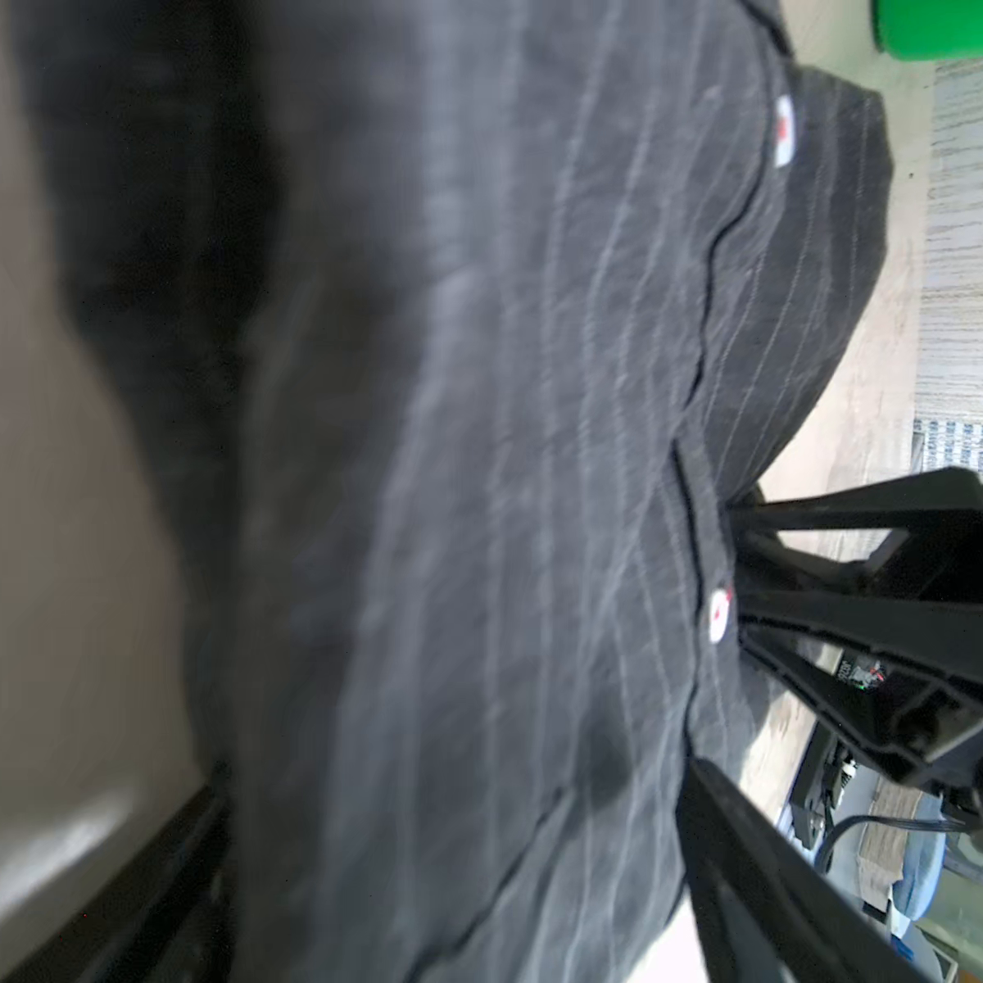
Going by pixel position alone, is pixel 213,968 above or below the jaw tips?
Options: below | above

below

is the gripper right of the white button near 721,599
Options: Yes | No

No

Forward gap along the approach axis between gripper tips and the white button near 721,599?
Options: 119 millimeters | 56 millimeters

56 millimeters

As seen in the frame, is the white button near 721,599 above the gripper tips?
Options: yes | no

yes

